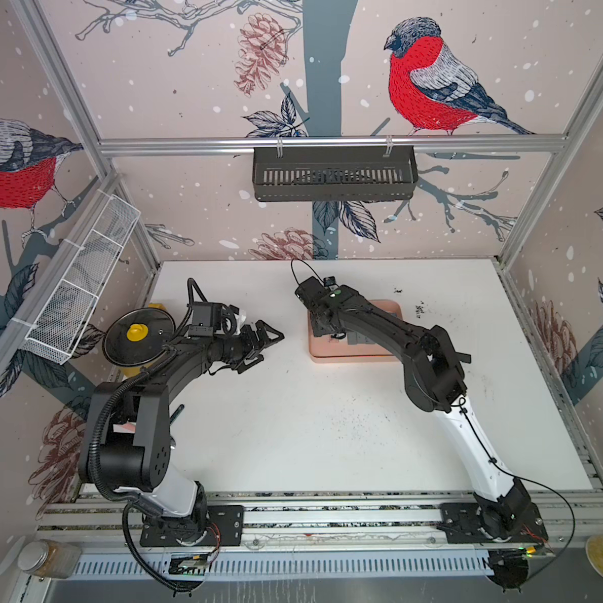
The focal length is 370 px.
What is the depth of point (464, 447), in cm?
64.1
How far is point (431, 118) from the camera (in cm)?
92.6
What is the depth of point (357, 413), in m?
0.902
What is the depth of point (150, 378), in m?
0.519
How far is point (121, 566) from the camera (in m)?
0.710
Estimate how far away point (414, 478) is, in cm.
83.0
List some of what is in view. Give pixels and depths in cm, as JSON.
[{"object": "black hanging wire basket", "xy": [294, 177], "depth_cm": 107.6}, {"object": "glass jar", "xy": [53, 558], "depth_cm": 65.4}, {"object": "yellow electric cooking pot", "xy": [135, 338], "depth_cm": 88.4}, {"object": "white wire mesh shelf", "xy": [58, 330], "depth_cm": 80.1}]
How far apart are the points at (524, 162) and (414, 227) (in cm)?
34.1
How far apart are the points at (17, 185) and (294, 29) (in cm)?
65.0
